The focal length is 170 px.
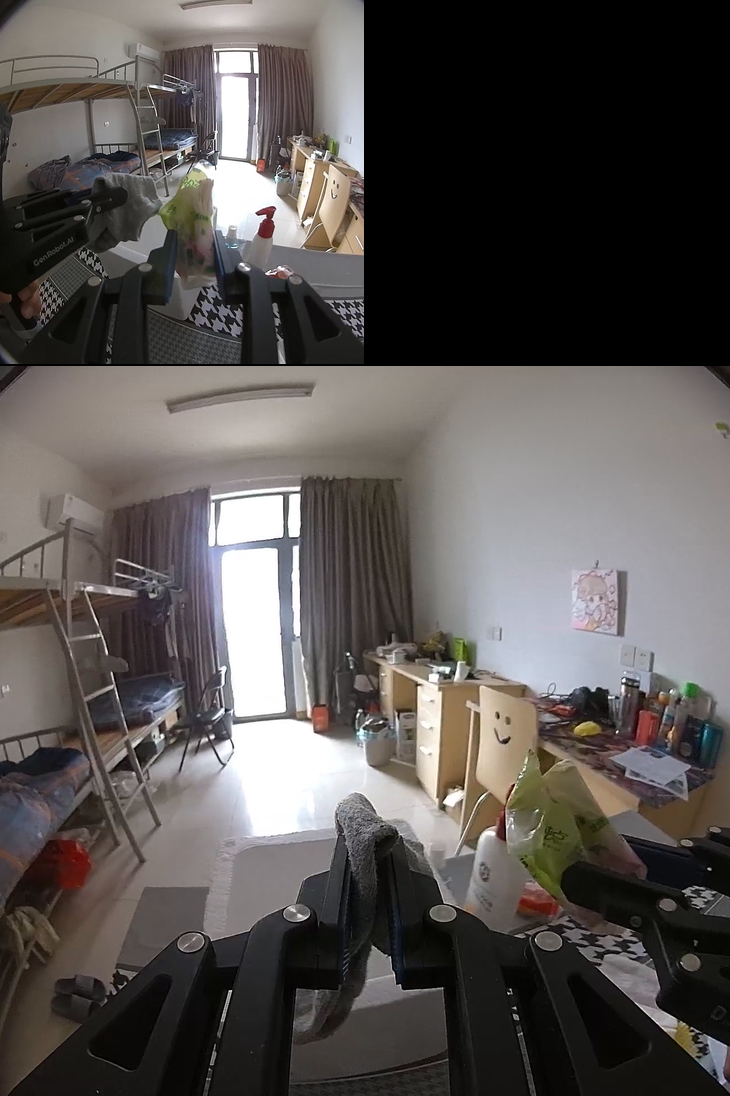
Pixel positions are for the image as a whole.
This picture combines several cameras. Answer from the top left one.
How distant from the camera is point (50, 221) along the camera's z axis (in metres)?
0.094

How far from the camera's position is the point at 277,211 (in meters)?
1.768

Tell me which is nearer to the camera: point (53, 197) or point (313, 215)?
point (53, 197)

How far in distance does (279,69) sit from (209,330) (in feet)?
12.295

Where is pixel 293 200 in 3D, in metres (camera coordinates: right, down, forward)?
(1.490, 0.239, 1.947)

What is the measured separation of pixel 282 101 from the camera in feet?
8.602

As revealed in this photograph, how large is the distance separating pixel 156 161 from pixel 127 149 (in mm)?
642

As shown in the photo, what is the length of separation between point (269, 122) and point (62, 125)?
3.434m

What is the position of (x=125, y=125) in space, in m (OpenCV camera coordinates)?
(-1.014, -1.010, 2.825)

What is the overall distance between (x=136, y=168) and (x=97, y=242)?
1780 millimetres

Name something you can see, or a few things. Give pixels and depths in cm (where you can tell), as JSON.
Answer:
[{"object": "small blue spray bottle", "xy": [231, 238], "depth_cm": 30.7}, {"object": "houndstooth-cloth table", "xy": [347, 308]}, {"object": "red packet", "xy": [280, 272]}, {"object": "red-pump bottle", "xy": [261, 241], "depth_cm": 24.6}, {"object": "smiley-face chair", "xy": [334, 193], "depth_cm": 74.4}]

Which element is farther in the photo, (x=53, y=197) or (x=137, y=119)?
(x=137, y=119)

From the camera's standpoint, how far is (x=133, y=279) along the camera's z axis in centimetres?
6.7

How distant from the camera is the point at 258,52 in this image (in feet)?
7.928

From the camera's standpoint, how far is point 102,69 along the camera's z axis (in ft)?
6.779

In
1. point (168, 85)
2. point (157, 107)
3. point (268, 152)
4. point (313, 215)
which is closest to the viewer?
point (313, 215)

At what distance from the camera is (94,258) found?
376mm

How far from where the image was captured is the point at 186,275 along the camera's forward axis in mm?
103
